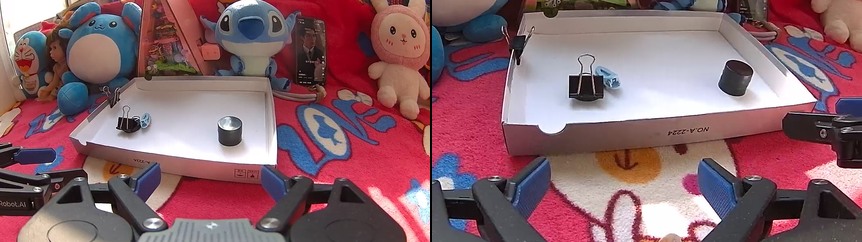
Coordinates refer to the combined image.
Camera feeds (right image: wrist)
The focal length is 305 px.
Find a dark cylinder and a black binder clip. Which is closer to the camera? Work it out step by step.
Dark cylinder: at (736, 78), depth: about 31.5 cm
Black binder clip: at (586, 87), depth: about 28.6 cm
Comparison: 28.6 < 31.5
Answer: black binder clip
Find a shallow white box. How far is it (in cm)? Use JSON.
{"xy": [767, 57], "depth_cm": 35.5}
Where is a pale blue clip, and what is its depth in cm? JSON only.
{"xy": [610, 78], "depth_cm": 30.4}
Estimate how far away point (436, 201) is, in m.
0.075
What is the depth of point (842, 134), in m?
0.133
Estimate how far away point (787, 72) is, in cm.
32.0
